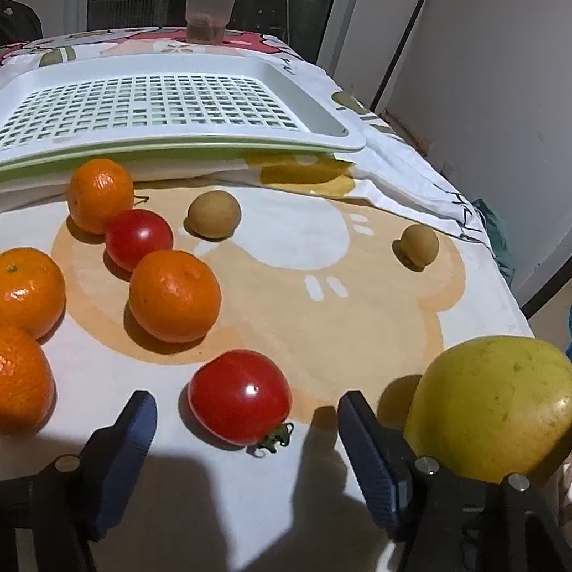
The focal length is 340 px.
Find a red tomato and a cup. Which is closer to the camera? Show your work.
Red tomato: pixel (240, 405), depth ≈ 10.3 cm
Cup: pixel (209, 18), depth ≈ 43.5 cm
Compare the depths: 10.3 < 43.5
Closer to the camera: red tomato
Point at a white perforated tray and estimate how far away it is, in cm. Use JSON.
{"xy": [306, 109], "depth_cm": 26.6}
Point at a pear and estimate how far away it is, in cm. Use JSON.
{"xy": [494, 408], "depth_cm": 8.3}
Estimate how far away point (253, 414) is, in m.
0.104
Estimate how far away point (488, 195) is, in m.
1.197
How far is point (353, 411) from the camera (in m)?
0.102
